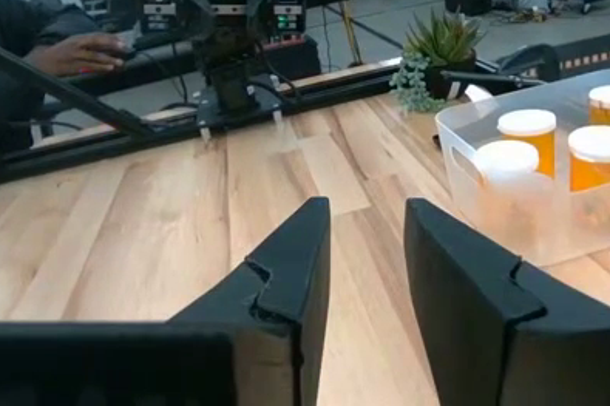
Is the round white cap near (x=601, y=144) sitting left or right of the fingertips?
right

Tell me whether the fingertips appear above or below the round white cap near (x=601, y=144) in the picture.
below

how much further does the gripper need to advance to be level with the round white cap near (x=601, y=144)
23.4 cm

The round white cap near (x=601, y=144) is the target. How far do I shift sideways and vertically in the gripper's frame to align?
18.5 cm right / 7.7 cm down

